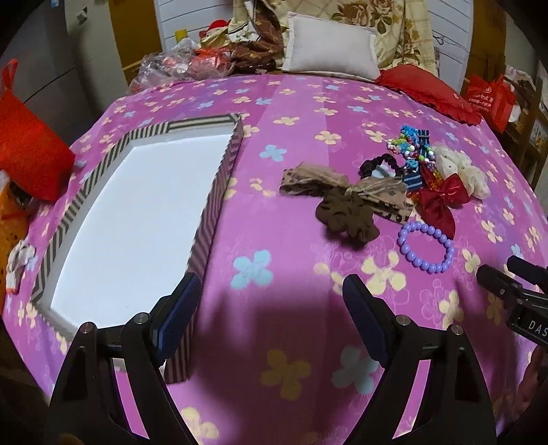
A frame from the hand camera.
From the viewpoint of this photo, the surface at (168, 218) is 21 centimeters away.
The distance separating the surface at (162, 355) and the bedspread at (274, 219) is roughly 16 centimeters.
Along the camera's viewing axis, the bedspread at (274, 219) is 21 centimeters out.
As for the surface at (393, 273) and the surface at (162, 355), the farther away is the surface at (393, 273).
Looking through the camera, the surface at (308, 74) is about 68 centimeters away.
The camera sees the surface at (269, 291) at a depth of 16 centimeters.
